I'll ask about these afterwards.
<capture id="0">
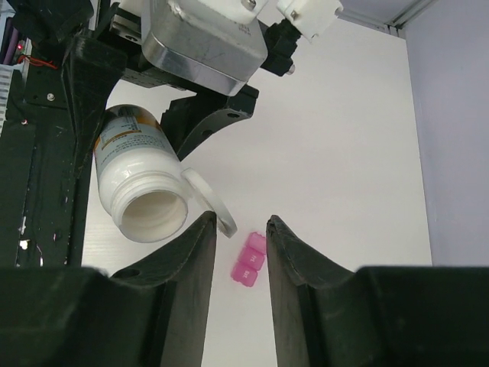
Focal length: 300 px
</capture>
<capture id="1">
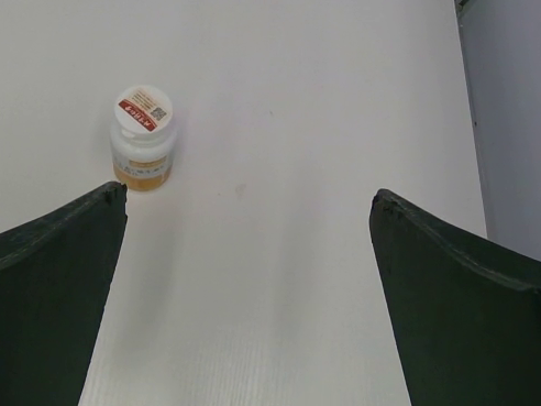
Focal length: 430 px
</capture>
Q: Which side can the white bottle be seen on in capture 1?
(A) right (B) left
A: (B) left
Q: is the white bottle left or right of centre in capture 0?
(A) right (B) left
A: (B) left
